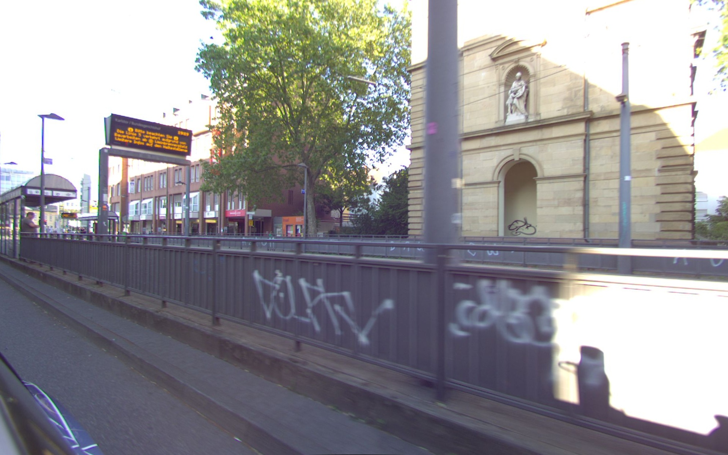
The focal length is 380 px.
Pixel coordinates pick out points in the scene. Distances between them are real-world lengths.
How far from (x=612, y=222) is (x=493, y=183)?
524cm

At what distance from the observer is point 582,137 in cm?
1618

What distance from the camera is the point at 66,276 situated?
869 centimetres

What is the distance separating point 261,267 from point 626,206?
15.0 metres

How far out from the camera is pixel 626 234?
15.3 metres

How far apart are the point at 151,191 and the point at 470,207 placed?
5330cm

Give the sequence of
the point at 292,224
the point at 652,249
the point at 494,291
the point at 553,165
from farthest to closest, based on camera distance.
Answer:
the point at 292,224
the point at 553,165
the point at 494,291
the point at 652,249

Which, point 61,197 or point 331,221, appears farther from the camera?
point 331,221

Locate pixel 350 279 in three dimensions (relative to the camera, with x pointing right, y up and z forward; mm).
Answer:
(-242, -1531, 11129)

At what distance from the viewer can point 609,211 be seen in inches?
620

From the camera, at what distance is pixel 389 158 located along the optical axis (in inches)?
1044

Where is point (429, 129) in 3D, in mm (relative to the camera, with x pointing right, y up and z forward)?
(491, 650, 2611)

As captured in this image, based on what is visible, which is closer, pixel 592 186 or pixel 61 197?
pixel 61 197

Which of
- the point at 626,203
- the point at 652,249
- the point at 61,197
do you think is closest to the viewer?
the point at 652,249

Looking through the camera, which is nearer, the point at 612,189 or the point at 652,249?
the point at 652,249

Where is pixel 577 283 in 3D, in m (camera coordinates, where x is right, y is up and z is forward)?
(5.42, -1.38, 9.35)

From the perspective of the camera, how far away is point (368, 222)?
102 feet

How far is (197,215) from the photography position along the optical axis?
46861mm

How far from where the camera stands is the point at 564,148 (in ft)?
54.4

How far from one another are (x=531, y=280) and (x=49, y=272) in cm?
1255

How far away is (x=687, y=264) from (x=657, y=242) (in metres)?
10.9

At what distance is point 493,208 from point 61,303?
17.0m

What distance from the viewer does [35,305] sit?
24.4 feet
